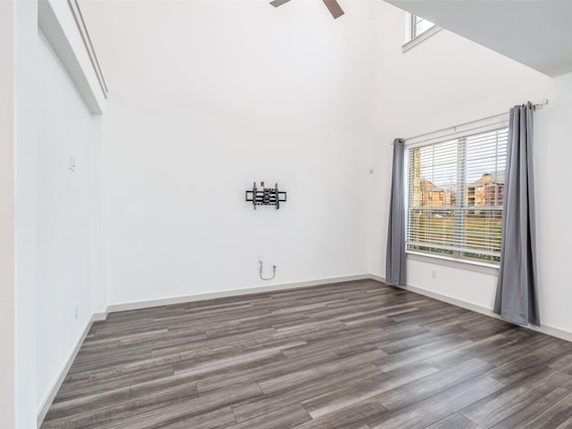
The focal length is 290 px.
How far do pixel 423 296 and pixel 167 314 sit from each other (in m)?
3.54

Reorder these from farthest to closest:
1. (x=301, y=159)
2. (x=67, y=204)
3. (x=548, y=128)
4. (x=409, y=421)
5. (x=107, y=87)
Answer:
(x=301, y=159) > (x=107, y=87) > (x=548, y=128) > (x=67, y=204) > (x=409, y=421)

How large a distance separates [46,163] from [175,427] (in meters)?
1.84

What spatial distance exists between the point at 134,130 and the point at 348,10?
3815 mm

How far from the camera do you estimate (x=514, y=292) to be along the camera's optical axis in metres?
3.08

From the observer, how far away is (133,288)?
146 inches

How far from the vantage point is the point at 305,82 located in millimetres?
4552

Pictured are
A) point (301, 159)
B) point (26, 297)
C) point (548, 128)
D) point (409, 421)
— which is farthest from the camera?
point (301, 159)

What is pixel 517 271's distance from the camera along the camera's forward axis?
10.1 ft

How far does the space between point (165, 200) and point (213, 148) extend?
97cm

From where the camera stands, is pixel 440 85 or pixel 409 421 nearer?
pixel 409 421

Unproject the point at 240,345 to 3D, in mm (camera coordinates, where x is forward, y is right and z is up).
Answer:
(2673, -415, -1208)

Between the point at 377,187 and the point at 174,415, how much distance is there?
14.7 feet

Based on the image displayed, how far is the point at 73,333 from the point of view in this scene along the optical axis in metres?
2.48

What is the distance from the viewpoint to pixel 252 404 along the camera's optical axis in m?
1.85

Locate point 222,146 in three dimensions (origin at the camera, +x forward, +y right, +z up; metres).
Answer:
(4.14, -0.90, 0.98)

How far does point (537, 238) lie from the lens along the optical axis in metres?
3.01

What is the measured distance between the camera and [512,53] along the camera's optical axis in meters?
2.50

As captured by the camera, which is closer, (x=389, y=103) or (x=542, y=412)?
(x=542, y=412)

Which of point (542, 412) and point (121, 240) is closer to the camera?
point (542, 412)

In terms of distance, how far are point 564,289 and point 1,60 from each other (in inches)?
175

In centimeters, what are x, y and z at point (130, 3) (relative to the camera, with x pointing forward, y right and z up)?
(341, -182, 247)

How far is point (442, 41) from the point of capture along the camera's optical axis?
4.00m
